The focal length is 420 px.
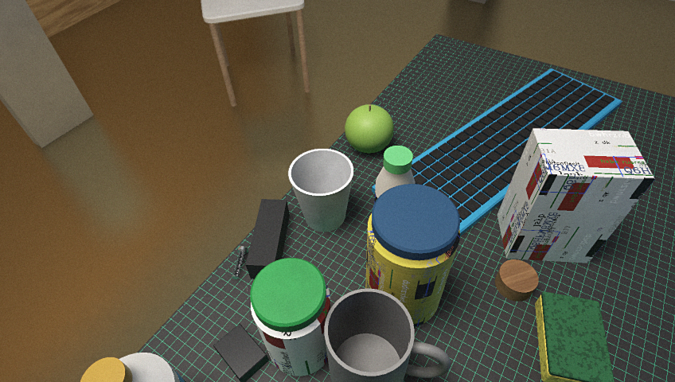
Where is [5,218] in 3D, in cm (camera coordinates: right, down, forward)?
(-132.4, 10.9, 166.0)

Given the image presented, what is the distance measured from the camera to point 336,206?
0.500m

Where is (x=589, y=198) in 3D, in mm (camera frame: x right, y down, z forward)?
(251, 8, 415)

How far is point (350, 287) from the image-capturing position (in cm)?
49.0

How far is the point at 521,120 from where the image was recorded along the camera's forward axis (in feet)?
2.134

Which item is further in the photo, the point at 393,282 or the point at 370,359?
the point at 370,359

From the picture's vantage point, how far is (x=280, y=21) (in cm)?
266.1

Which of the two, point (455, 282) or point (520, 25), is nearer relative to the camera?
point (455, 282)

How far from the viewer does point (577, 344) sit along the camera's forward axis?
410mm

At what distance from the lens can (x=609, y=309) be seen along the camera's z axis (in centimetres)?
46.1

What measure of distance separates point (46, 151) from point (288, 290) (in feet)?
6.707

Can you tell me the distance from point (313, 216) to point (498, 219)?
242 mm

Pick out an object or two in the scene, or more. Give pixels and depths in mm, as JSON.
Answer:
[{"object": "box", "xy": [571, 193], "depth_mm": 412}, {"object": "cylinder", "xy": [516, 280], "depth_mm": 465}, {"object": "jar", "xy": [412, 247], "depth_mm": 346}, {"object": "cup", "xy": [322, 179], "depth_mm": 551}]

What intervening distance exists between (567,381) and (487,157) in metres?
0.307

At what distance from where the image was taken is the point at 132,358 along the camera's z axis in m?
0.329

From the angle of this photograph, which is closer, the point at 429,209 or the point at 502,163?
the point at 429,209

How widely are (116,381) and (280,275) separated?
0.462 ft

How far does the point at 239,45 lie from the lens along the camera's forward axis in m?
2.477
